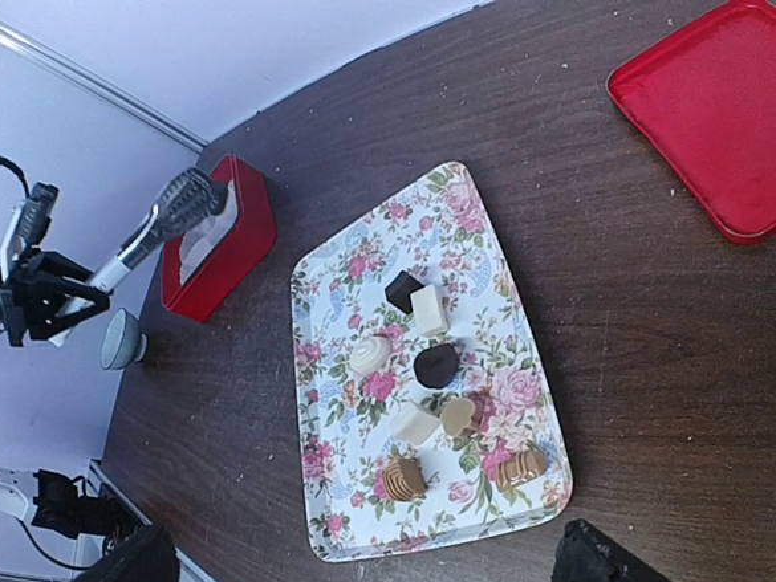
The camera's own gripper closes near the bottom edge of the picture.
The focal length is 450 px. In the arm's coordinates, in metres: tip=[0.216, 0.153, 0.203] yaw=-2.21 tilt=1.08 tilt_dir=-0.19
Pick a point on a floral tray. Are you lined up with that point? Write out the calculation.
Floral tray: pixel (429, 231)
Where the gripper would land, going straight down: (578, 528)
Gap right in the picture ≈ -0.076 m
Gap up in the picture ≈ 0.249 m
Picture right, in the arm's axes = (cos(yaw), sin(yaw)) = (cos(-2.21), sin(-2.21)) = (-0.597, -0.803)
Picture up, in the arm's axes = (-sin(yaw), cos(yaw)) = (0.803, -0.597)
Move = gap right × picture right + gap up × picture up = -0.076 × (-0.597, -0.803) + 0.249 × (0.803, -0.597) = (0.245, -0.088) m
Goal = tip + move = (0.216, 0.153) + (0.245, -0.088) = (0.461, 0.065) m
Length of the move = √(0.245² + (-0.088)²) = 0.260 m
Lined up (within 0.02 m)? 0.260 ≥ 0.02, so no
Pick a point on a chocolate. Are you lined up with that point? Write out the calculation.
Chocolate: pixel (435, 365)
Where the gripper would land, going straight down: (578, 528)
Gap right in the picture ≈ -0.075 m
Gap up in the picture ≈ 0.121 m
Picture right, in the arm's axes = (cos(yaw), sin(yaw)) = (cos(-2.21), sin(-2.21)) = (-0.597, -0.803)
Picture up, in the arm's axes = (-sin(yaw), cos(yaw)) = (0.803, -0.597)
Move = gap right × picture right + gap up × picture up = -0.075 × (-0.597, -0.803) + 0.121 × (0.803, -0.597) = (0.142, -0.012) m
Goal = tip + move = (0.216, 0.153) + (0.142, -0.012) = (0.358, 0.141) m
Length of the move = √(0.142² + (-0.012)²) = 0.143 m
Lined up (within 0.02 m)? 0.143 ≥ 0.02, so no
